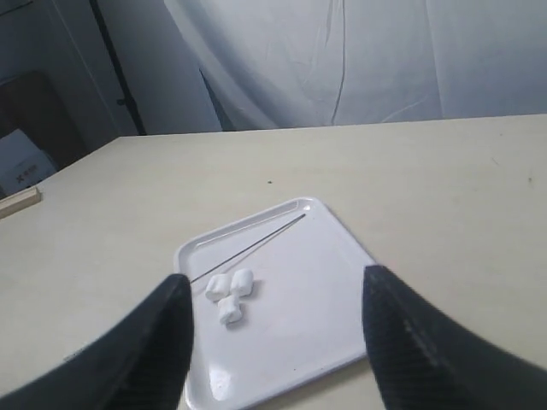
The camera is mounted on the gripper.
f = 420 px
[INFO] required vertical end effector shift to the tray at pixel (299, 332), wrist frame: down by 17 cm
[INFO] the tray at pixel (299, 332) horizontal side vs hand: right
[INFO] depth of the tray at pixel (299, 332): 37 cm
